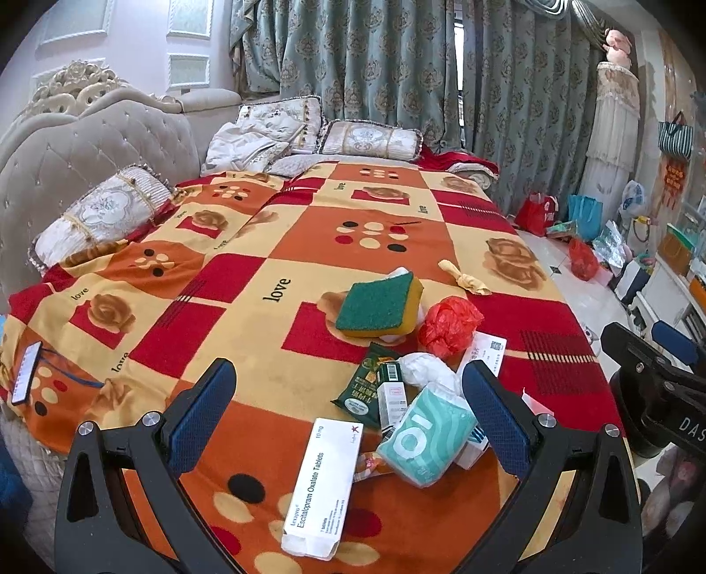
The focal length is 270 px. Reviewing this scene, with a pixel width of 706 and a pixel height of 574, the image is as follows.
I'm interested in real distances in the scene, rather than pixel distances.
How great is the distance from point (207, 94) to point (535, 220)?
2.65 meters

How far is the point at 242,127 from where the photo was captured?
5.087 ft

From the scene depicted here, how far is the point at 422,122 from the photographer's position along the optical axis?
63.19 inches

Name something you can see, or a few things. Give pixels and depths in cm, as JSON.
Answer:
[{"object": "escitalopram tablet box", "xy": [322, 490], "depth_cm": 16.1}, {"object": "blanket", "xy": [274, 247], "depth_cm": 48.7}]

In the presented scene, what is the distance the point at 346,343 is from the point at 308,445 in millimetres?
140

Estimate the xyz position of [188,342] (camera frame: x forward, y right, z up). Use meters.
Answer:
(0.303, -0.207, -0.069)

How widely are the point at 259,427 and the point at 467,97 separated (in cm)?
222.4

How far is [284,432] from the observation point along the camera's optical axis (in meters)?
0.23

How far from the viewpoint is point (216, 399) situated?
0.294ft

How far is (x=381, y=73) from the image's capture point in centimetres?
142.9

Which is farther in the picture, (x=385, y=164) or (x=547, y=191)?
(x=547, y=191)

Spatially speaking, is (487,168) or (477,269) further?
(487,168)

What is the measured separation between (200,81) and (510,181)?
2.54 m

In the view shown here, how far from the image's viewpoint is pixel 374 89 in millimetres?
1511

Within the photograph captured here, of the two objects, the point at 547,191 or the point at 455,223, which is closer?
the point at 455,223

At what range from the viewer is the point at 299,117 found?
64.53 inches

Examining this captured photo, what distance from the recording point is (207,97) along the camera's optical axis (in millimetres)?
1326

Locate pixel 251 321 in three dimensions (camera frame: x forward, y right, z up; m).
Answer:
(0.340, -0.128, -0.042)
